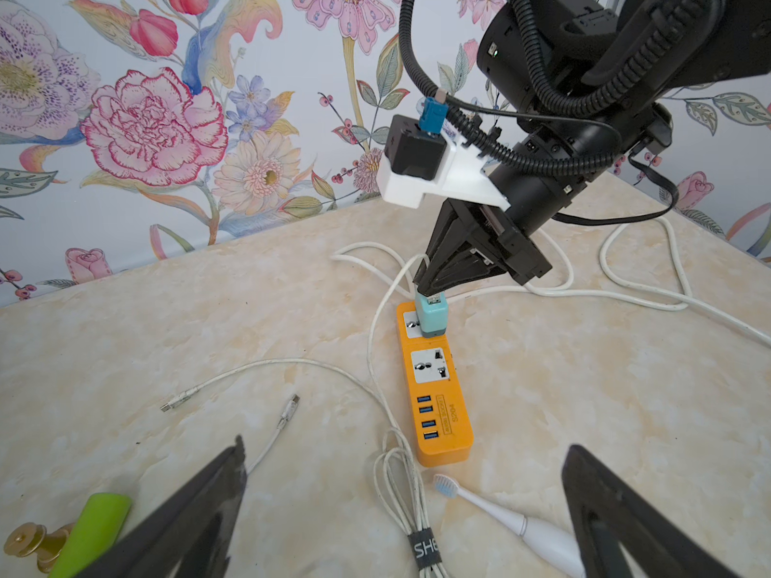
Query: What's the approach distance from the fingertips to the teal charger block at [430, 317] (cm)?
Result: 20.8 cm ahead.
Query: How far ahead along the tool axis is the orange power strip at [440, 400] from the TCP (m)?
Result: I'd say 0.158 m.
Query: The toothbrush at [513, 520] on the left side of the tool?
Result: no
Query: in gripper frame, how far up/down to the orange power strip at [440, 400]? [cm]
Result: Move the gripper 13.8 cm down.
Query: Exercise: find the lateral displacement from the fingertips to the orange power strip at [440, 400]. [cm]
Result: I'd say 3.2 cm to the right.
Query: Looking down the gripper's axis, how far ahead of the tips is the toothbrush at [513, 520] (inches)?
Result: 3.5 in.
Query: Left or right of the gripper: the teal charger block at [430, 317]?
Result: My answer: right.
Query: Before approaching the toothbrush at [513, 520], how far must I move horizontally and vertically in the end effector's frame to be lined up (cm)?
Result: The sideways and vertical offset from the gripper's axis to the toothbrush at [513, 520] is 8.7 cm to the right and 19.2 cm down.
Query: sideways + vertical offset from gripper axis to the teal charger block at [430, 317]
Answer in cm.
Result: Shift 2.4 cm to the right and 8.5 cm down.
